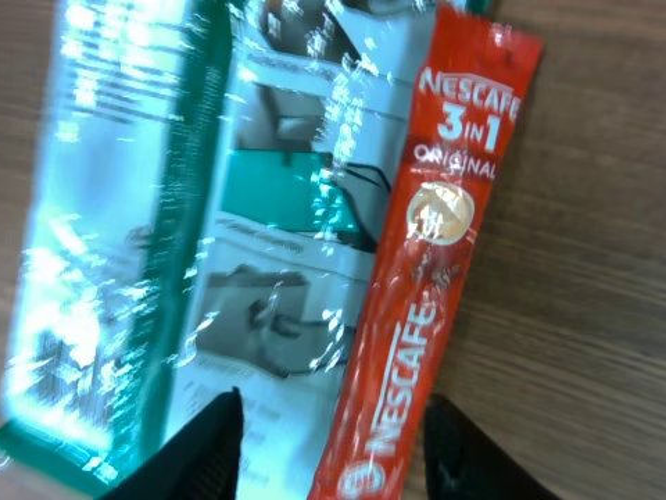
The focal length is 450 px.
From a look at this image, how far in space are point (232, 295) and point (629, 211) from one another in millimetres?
117

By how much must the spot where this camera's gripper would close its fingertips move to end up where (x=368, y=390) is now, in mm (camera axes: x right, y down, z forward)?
(10, 6, 34)

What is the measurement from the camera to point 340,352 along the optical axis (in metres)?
0.137

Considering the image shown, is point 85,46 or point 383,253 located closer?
point 383,253

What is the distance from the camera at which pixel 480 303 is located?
13.5cm

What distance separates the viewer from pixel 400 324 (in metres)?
0.125

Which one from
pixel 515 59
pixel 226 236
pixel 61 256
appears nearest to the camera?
pixel 515 59

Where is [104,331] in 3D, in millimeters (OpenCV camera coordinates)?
(-80, 29, 158)

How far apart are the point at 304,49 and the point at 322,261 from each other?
0.060 metres

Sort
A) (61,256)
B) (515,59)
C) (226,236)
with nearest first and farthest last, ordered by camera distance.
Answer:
(515,59), (226,236), (61,256)

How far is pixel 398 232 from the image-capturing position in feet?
0.394

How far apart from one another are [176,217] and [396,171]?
0.234 ft

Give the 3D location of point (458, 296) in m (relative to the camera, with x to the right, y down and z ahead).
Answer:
(0.036, 0.013, 0.128)

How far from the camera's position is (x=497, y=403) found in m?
0.137

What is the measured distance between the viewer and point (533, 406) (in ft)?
0.440

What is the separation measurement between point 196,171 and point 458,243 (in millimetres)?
82

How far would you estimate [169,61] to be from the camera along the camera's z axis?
13.9cm

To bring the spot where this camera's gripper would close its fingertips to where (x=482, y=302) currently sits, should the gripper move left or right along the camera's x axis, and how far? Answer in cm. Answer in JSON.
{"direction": "right", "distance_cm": 4.5}

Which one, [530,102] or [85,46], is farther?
[85,46]

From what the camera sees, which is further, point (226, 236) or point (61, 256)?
point (61, 256)

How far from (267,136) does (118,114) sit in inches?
2.18

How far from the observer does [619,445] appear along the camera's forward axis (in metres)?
0.128

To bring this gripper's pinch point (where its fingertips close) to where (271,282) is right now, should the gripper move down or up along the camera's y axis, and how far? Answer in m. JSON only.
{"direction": "up", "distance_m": 0.025}

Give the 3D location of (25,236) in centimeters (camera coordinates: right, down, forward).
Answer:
(-12.6, -0.5, 18.3)

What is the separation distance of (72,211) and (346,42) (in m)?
0.110

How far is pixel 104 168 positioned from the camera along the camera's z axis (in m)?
0.152

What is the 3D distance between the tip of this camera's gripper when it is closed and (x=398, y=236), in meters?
0.049
